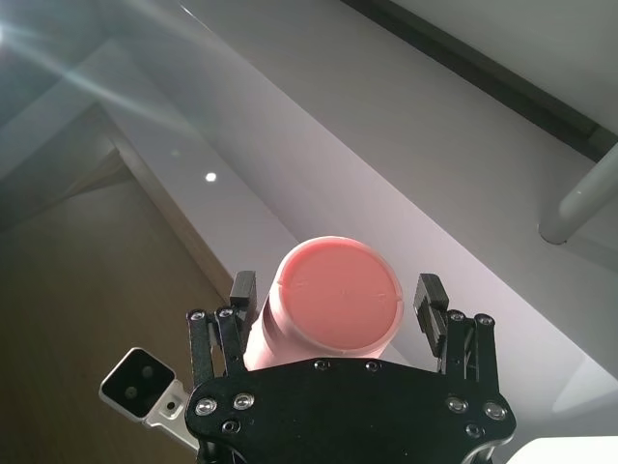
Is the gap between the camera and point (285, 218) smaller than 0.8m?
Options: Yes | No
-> No
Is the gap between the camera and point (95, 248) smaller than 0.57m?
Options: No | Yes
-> No
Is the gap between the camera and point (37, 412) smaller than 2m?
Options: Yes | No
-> Yes
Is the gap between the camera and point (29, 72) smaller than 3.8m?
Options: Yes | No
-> Yes
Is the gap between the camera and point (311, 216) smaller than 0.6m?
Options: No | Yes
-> No
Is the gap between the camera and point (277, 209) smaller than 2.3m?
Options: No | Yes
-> Yes
